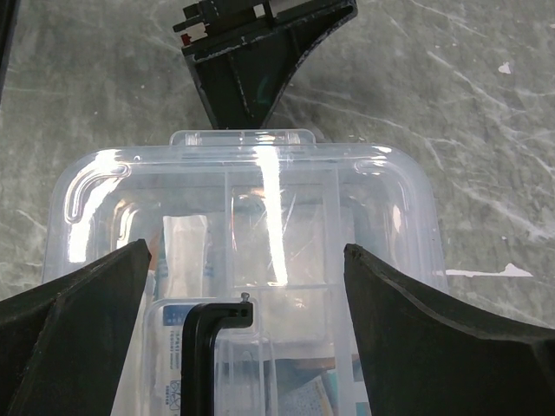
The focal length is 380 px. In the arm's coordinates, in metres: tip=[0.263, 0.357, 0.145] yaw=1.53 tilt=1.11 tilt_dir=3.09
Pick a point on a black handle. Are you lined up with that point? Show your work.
Black handle: pixel (199, 347)
Going straight down, the gripper lands at: (243, 256)
Gap right in the picture ≈ -0.013 m
Gap up in the picture ≈ -0.033 m
Picture right, in the arm's axes = (cos(yaw), sin(yaw)) = (cos(1.53), sin(1.53)) = (0.041, 0.999)
Picture up, in the arm's axes = (-sin(yaw), cos(yaw)) = (-0.999, 0.041)
Move = gap right · picture right + gap up · picture up = -0.013 · (0.041, 0.999) + (-0.033) · (-0.999, 0.041) = (0.032, -0.014) m
Goal = tip + move = (0.263, 0.357) + (0.032, -0.014) = (0.295, 0.343) m
Distance to move = √(0.032² + (-0.014)²) = 0.035 m
Lined up (within 0.02 m)? 0.035 ≥ 0.02, so no
